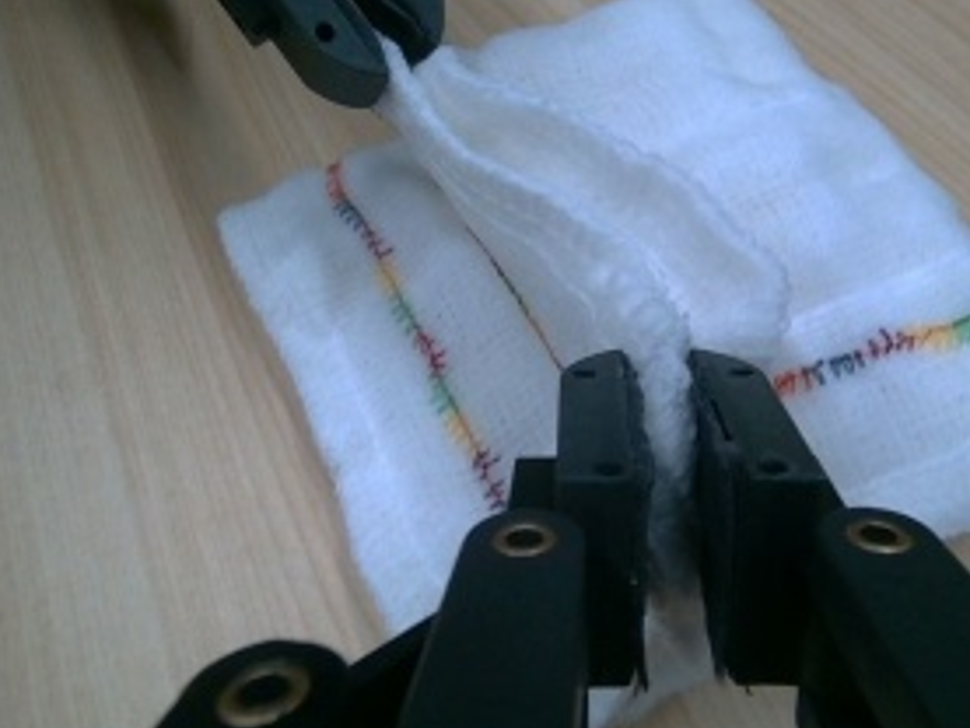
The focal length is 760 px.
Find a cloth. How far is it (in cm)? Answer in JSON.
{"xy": [639, 194], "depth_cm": 12.3}
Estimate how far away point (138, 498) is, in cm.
14.8
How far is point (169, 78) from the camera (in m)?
0.21
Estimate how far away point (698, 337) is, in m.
0.11
